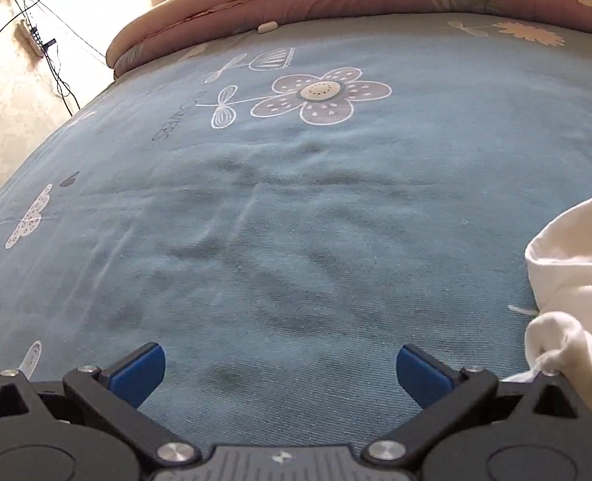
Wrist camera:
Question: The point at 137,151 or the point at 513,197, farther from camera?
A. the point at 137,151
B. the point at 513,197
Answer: A.

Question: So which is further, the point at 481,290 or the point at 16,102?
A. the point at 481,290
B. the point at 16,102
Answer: B.

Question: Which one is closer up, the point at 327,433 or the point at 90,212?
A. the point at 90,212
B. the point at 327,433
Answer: B.

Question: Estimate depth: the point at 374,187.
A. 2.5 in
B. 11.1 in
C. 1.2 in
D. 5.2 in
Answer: B.

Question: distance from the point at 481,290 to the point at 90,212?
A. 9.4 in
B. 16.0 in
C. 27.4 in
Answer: B.

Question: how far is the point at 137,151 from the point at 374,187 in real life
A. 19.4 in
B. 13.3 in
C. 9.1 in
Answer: B.

